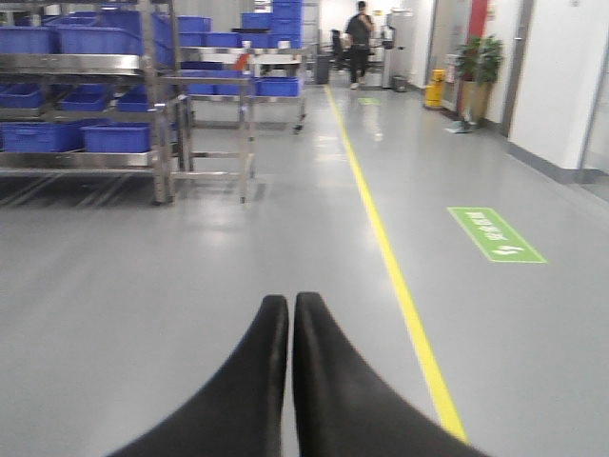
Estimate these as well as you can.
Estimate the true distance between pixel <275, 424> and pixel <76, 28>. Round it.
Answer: 2.8 m
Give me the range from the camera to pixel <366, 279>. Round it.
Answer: 2.1 m
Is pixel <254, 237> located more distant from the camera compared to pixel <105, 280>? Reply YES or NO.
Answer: YES
